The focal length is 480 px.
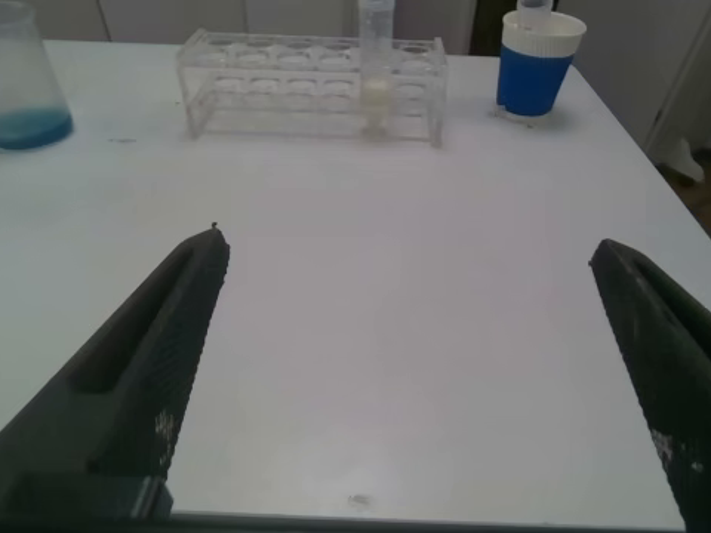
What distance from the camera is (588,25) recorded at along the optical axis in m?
1.365

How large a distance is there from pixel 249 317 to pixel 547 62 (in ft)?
1.194

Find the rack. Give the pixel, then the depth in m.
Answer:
[270,82], 0.469 m

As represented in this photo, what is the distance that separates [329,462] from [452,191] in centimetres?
24.9

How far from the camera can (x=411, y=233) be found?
1.174ft

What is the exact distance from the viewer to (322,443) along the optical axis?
0.772ft

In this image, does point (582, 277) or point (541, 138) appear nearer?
point (582, 277)

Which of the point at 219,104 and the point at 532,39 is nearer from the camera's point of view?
the point at 532,39

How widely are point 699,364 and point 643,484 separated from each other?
7.11 inches

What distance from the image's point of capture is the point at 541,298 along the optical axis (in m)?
0.308

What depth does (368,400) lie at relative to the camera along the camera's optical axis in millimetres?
253

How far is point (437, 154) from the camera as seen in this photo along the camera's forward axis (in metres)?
0.443

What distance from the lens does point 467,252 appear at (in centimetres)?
34.2

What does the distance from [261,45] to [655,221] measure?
15.06 inches

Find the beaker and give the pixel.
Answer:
(3, 67)

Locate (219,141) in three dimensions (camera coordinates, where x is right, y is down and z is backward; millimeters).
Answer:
(-127, -118, -457)

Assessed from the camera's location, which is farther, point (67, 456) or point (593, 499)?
point (593, 499)

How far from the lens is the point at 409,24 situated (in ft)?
3.849

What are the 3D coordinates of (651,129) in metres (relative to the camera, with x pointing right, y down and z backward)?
(0.937, -0.434, -1.488)
